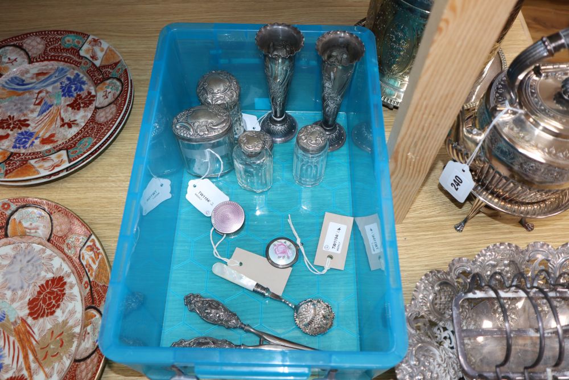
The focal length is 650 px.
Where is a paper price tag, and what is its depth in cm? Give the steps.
Position in the image: (261, 270)
Opposite edges: (233, 254), (285, 284)
Size in pixels = √((285 - 233)² + (284 - 254)²) = 60 px
True size ≈ 6.7 cm
Distance = focal length × true size / size in pixels = 650 × 6.7 / 60 = 72.6 cm
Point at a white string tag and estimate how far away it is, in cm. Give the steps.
Position in the image: (461, 171)
Opposite edges: (449, 193), (509, 104)
Size in pixels = √((509 - 449)² + (193 - 104)²) = 107 px
True size ≈ 11.0 cm
Distance = focal length × true size / size in pixels = 650 × 11.0 / 107 = 66.8 cm
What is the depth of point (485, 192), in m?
0.681
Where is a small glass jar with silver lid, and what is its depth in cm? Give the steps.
Position in the image: (205, 139)
Opposite edges: (196, 106), (214, 176)
Size in pixels = √((214 - 196)² + (176 - 106)²) = 72 px
True size ≈ 8.0 cm
Distance = focal length × true size / size in pixels = 650 × 8.0 / 72 = 72.2 cm
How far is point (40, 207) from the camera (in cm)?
72.4
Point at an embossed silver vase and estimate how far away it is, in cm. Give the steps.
Position in the image: (336, 79)
Opposite edges: (330, 151), (341, 30)
Size in pixels = √((341 - 330)² + (151 - 30)²) = 121 px
True size ≈ 13.6 cm
Distance = focal length × true size / size in pixels = 650 × 13.6 / 121 = 73.1 cm
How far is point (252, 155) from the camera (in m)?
0.718
